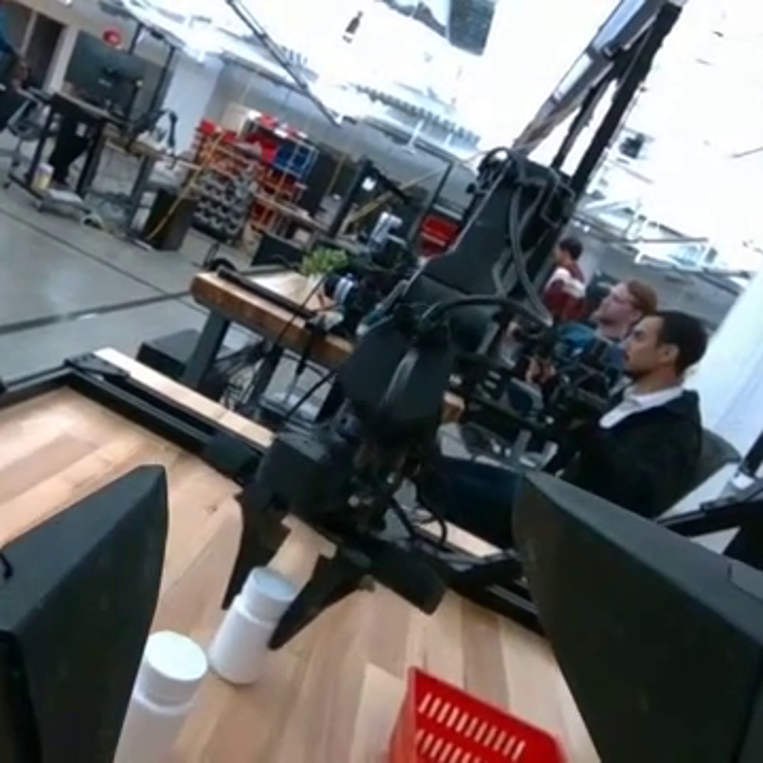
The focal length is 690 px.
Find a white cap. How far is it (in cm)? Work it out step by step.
Location: (172, 668)
Opposite edges: (164, 703), (182, 635)
Apparent size = sqrt((182 - 164)**2 + (703 - 635)**2) = 70 px
Actual size ~ 3.5 cm
Distance from the camera = focal length * actual size / apparent size = 690 * 3.5 / 70 = 34.5 cm
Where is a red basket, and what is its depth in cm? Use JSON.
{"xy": [450, 730], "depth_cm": 45.4}
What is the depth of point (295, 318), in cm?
174.4
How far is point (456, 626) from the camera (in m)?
0.667
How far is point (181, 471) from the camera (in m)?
0.722
